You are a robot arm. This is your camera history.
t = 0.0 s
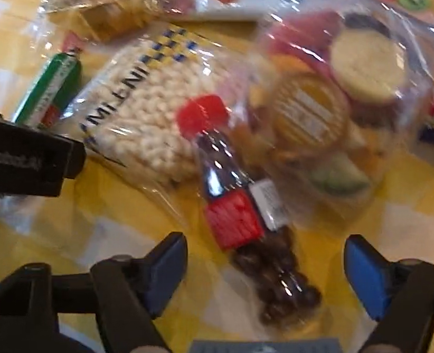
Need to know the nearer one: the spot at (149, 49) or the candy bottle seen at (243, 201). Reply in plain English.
It looks like the candy bottle seen at (243, 201) is nearer.
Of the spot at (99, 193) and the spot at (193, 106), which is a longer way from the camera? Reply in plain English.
the spot at (99, 193)
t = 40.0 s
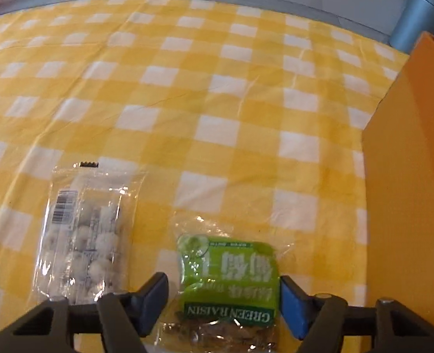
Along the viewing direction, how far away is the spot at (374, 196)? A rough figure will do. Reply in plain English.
I'd say 7 in.
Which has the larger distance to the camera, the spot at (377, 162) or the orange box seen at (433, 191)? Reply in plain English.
It's the spot at (377, 162).
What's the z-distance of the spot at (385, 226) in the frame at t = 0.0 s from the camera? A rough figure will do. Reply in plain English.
It's about 7 in away.
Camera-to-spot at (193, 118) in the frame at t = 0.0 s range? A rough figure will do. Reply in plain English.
It's 6 in away.
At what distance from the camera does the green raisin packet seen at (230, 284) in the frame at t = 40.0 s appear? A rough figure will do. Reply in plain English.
5 in or so.
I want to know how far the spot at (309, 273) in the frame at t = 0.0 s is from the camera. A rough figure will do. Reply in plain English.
I'd say 7 in.
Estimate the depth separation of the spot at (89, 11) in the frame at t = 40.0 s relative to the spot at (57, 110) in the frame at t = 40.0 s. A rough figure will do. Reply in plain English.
I'd say 4 in.
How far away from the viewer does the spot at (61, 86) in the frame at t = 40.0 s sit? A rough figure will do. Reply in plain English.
Around 9 in.
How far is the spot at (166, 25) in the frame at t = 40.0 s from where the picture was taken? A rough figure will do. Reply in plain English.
About 12 in.
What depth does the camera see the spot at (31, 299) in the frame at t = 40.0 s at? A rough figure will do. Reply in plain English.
Looks like 5 in.
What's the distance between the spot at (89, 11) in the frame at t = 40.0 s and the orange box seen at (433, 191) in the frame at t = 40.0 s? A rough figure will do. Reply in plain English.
~16 in
